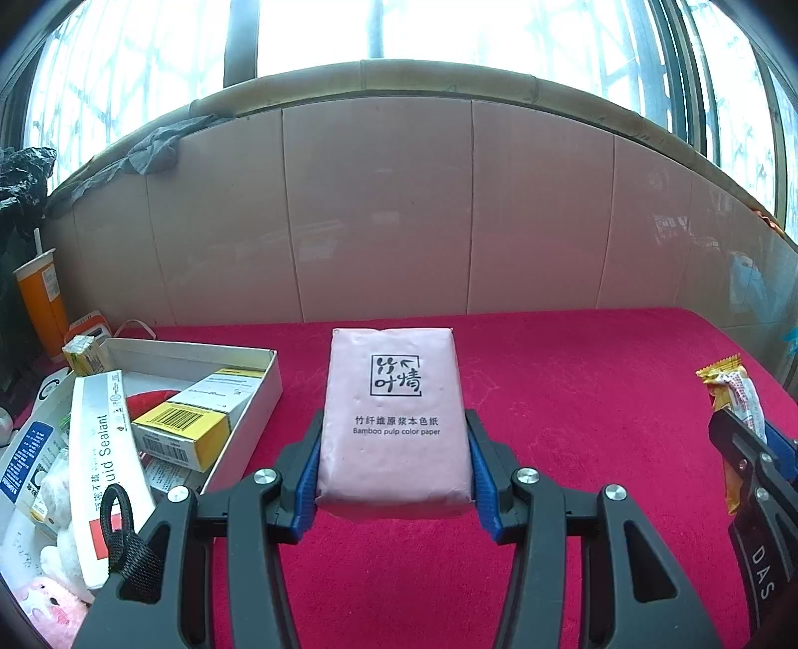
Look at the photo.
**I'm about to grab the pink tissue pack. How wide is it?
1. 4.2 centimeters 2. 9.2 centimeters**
1

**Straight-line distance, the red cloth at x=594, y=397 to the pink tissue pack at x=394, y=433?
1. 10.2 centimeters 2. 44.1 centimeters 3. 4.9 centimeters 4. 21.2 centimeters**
4

